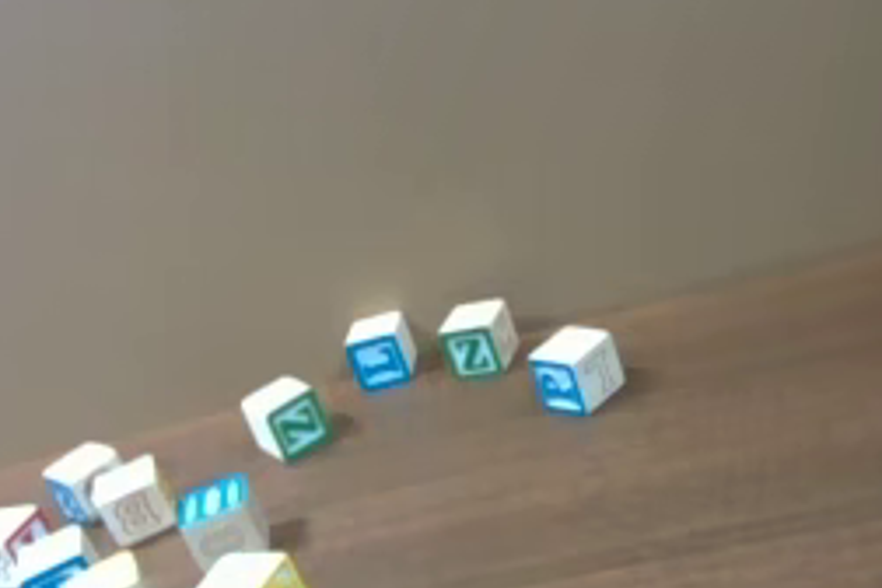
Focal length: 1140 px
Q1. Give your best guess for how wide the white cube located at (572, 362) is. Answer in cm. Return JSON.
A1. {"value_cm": 4.0}

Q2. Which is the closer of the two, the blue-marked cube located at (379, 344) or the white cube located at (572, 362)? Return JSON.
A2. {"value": "white cube"}

